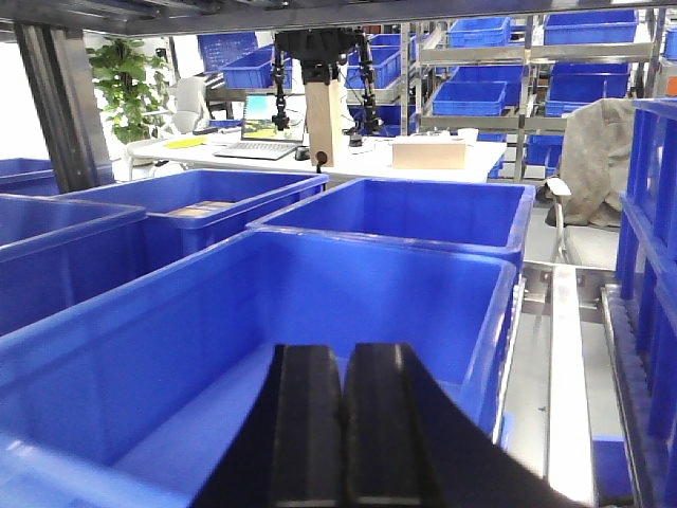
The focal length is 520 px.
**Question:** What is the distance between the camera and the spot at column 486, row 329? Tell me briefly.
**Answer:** The range from the camera to the spot at column 486, row 329 is 399 mm.

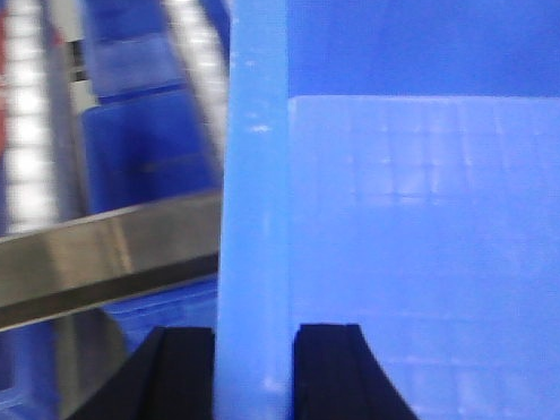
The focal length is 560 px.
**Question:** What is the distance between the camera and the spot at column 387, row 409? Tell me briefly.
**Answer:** The range from the camera to the spot at column 387, row 409 is 86 mm.

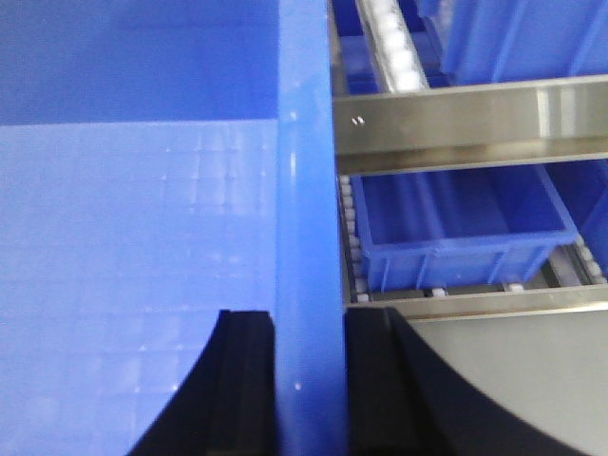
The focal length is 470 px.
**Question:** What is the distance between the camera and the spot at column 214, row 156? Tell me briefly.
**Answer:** The range from the camera to the spot at column 214, row 156 is 306 mm.

